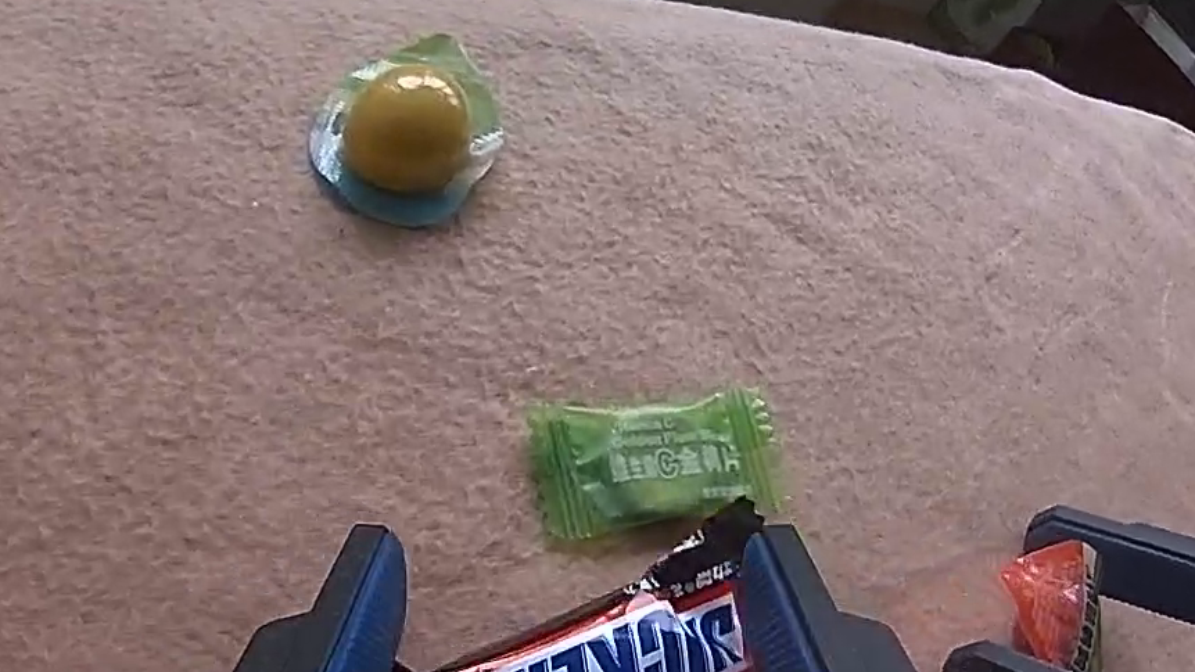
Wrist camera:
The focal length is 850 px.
<question>Looking from the camera, should the label 'the green wrapped candy at (655, 467) is on the right of the yellow jelly cup' be rejected?</question>
<answer>no</answer>
<question>Suppose a robot must pull the yellow jelly cup, not push it, so it ends up further off-centre in the image. Which side of the yellow jelly cup should the gripper hold, right or left?</question>
<answer>left</answer>
